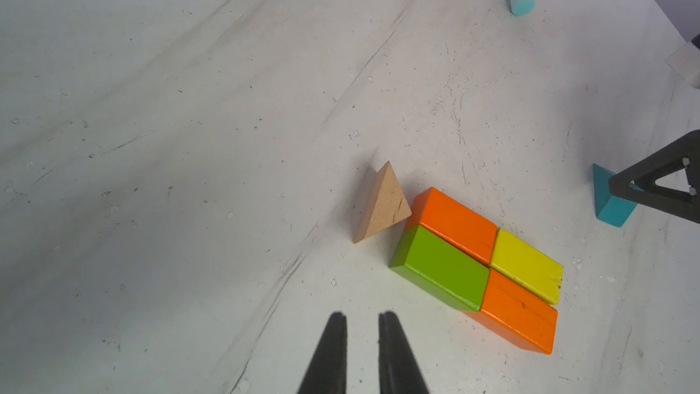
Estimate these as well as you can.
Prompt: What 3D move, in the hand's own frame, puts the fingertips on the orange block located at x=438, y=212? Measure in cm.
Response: right 5.2 centimeters / down 5.4 centimeters / forward 12.5 centimeters

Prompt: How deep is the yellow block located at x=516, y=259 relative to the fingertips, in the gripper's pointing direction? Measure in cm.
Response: roughly 11.5 centimeters

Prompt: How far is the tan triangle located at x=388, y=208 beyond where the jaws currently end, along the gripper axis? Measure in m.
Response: roughly 0.118 meters

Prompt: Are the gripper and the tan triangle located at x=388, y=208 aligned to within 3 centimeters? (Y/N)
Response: N

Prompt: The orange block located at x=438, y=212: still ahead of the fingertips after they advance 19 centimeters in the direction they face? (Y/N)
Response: N

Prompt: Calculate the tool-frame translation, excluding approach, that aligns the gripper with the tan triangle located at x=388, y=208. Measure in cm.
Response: right 1.5 centimeters / down 4.6 centimeters

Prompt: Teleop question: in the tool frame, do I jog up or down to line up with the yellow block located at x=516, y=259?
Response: down

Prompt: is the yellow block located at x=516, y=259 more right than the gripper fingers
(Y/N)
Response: Y

